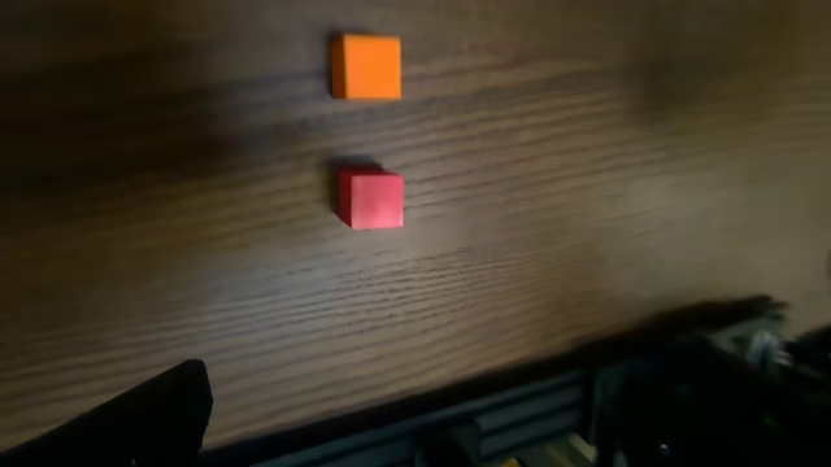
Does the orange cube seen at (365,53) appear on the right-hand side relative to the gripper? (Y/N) N.
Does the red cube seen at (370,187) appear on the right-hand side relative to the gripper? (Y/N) N.
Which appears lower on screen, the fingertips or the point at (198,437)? The point at (198,437) is lower in the picture.
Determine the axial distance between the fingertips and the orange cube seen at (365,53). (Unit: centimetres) The orange cube seen at (365,53): 12.5 cm.
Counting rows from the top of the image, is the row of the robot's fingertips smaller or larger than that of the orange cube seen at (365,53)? The row number is larger for the robot's fingertips.
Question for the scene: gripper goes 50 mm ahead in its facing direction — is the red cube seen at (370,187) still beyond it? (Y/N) Y.
